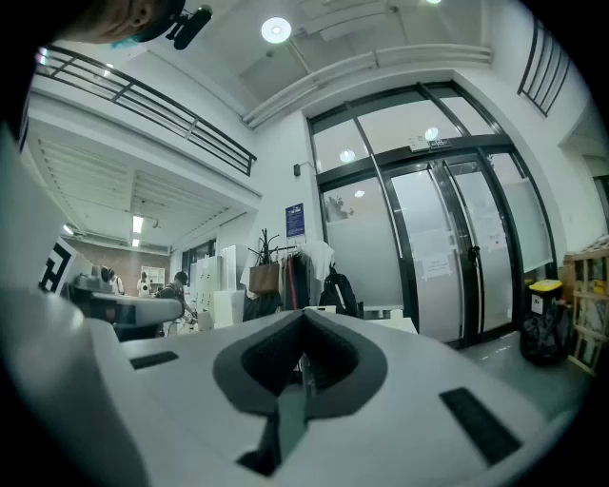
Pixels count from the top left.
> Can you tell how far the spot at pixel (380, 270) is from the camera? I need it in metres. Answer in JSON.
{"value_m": 1.644}
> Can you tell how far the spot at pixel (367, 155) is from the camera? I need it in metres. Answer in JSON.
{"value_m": 1.892}
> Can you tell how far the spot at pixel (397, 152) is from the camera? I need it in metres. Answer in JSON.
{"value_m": 1.618}
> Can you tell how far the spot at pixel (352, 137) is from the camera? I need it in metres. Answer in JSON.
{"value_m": 2.101}
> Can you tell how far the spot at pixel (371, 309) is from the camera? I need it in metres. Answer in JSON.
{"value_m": 1.610}
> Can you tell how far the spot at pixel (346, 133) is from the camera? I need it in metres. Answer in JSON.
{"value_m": 2.168}
